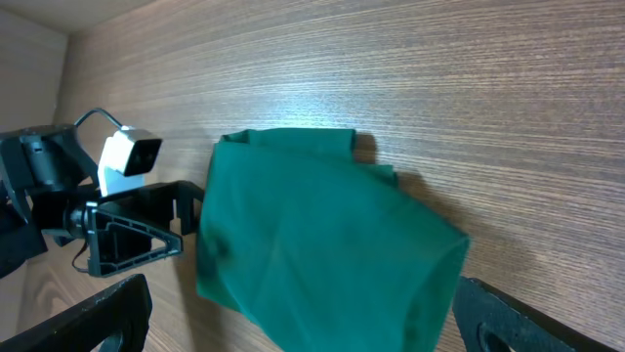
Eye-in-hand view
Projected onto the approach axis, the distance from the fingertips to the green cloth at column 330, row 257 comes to 0.13m.
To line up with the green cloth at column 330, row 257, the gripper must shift right.
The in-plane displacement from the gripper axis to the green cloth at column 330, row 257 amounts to 0.02m to the right and 0.09m down.
